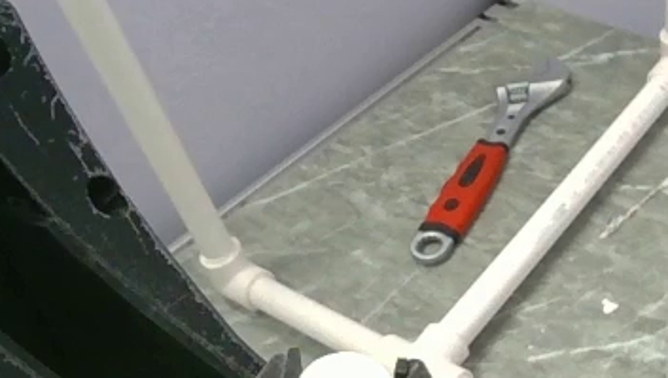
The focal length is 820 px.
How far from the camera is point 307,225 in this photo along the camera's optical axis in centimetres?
70.5

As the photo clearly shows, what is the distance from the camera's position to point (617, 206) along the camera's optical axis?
2.019ft

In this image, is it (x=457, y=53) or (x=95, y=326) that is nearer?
(x=95, y=326)

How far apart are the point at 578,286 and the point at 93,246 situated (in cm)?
47.0

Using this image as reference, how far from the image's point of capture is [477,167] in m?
0.676

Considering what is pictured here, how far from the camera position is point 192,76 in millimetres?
739

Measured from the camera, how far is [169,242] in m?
0.773

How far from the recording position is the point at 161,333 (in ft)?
0.531

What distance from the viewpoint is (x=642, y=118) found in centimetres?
64.8

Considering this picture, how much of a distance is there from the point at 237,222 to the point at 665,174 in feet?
1.186

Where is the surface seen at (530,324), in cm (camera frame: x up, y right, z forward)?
(-9.4, 13.7, 56.0)

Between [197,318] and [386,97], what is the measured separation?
2.268 feet

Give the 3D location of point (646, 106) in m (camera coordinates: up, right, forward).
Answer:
(0.066, 0.251, 0.653)

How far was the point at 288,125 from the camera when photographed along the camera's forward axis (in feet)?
2.700

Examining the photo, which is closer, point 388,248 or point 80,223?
point 80,223

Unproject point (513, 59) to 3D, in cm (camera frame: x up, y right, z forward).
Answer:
(12.3, 17.4, 79.6)

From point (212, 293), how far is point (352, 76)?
0.952 ft

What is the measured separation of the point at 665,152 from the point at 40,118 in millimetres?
582

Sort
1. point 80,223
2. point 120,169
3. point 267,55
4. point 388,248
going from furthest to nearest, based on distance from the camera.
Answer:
point 267,55 → point 120,169 → point 388,248 → point 80,223

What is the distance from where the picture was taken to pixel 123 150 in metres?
0.722

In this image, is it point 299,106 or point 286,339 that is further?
point 299,106

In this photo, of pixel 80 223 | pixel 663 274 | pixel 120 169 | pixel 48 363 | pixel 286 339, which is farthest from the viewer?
pixel 120 169

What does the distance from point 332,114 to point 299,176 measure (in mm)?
119
